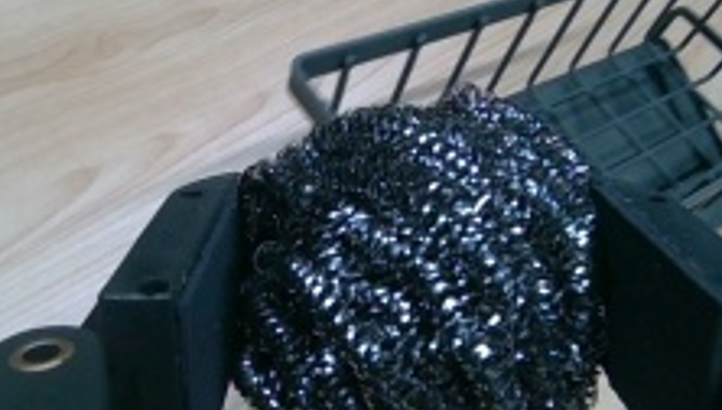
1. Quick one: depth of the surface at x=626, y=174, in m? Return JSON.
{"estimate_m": 0.300}
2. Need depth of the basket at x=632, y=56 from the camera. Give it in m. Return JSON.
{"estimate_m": 0.343}
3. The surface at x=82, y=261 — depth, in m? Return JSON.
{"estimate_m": 0.256}
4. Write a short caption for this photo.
Gripper holding a shiny metal scourer
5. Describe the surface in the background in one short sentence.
It is a light, wood-grained surface.
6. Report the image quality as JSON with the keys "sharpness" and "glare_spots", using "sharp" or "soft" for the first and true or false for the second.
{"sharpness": "soft", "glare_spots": true}
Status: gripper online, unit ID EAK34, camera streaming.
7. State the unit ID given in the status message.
EAK34
